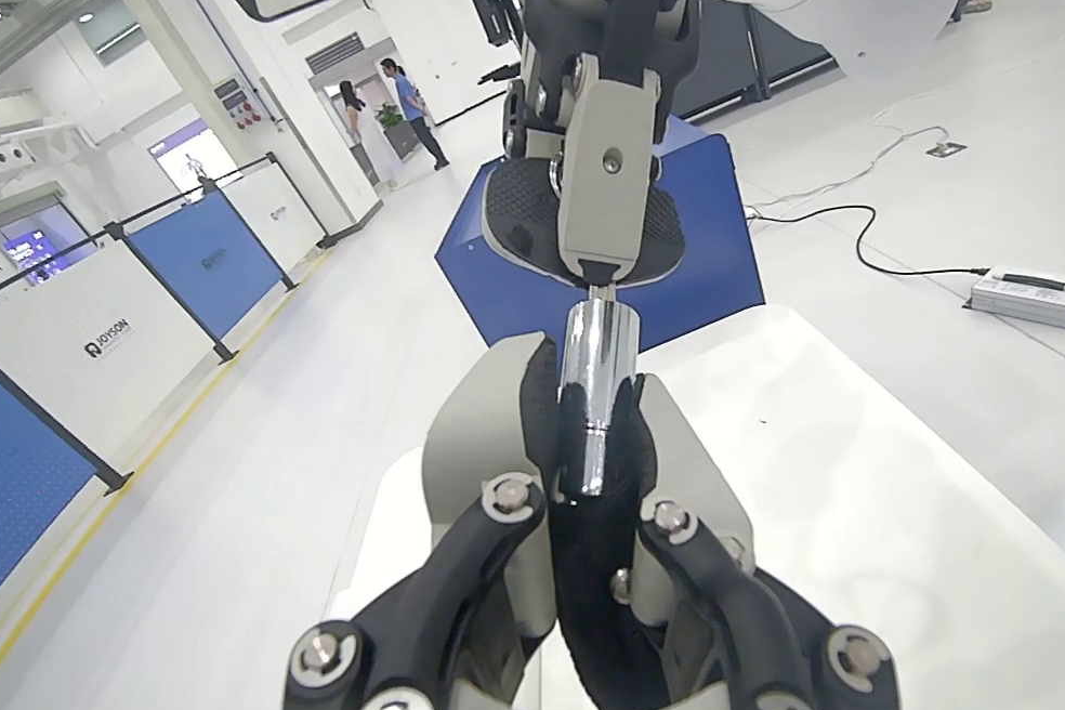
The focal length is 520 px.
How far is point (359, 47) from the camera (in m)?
6.063
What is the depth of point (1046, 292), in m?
1.242
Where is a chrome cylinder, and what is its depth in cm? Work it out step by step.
Location: (603, 328)
Edges: (579, 495), (608, 295)
Apparent size = √((608 - 579)² + (495 - 295)²) = 202 px
Actual size ≈ 4.9 cm
Depth = focal length × actual size / apparent size = 520 × 4.9 / 202 = 12.6 cm
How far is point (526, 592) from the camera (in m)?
0.091
